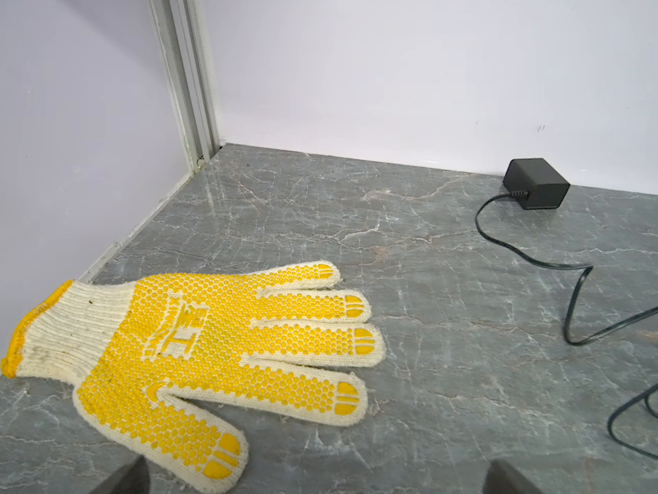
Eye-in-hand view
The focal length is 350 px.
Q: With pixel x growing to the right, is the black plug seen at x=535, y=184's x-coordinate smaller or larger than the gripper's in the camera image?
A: larger
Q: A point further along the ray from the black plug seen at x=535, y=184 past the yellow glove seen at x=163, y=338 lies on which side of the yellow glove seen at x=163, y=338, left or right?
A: left
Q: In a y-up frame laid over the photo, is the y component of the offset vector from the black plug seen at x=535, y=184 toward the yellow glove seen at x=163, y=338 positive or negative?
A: negative
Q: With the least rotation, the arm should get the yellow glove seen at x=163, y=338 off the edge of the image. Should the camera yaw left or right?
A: right
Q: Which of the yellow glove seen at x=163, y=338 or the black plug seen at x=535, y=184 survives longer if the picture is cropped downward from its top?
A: the yellow glove
